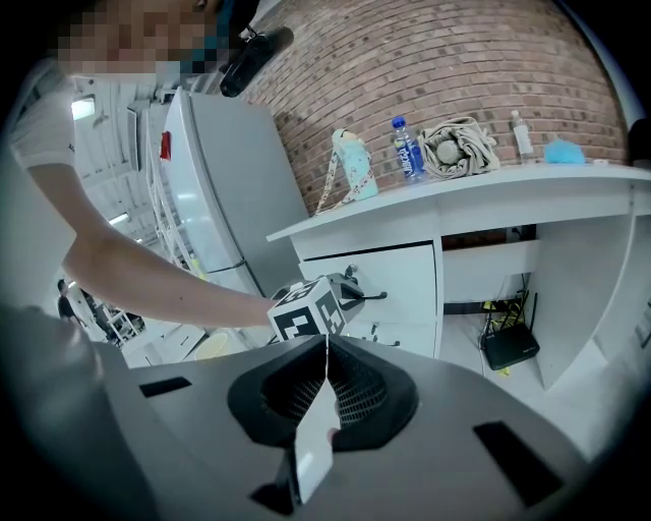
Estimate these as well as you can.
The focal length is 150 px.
Between the bottle at (x=407, y=151) and the pale pouch at (x=350, y=164), how far is it (mm)? Answer in JSON.

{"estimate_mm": 173}

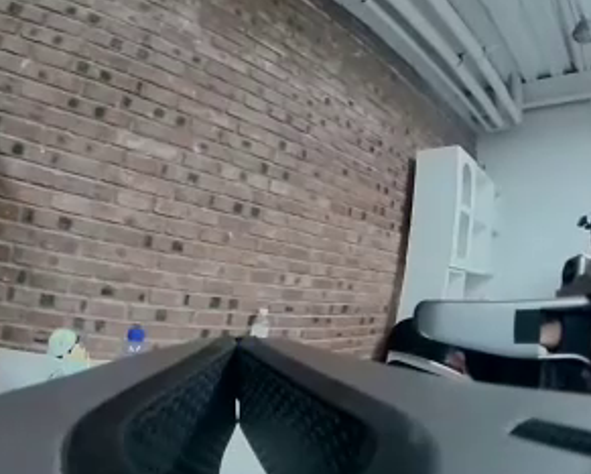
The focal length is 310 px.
Between the brick wall at (x=179, y=141) and the spot at (x=486, y=196), how far is it (mm)? Answer in JSON.

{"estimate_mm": 2042}

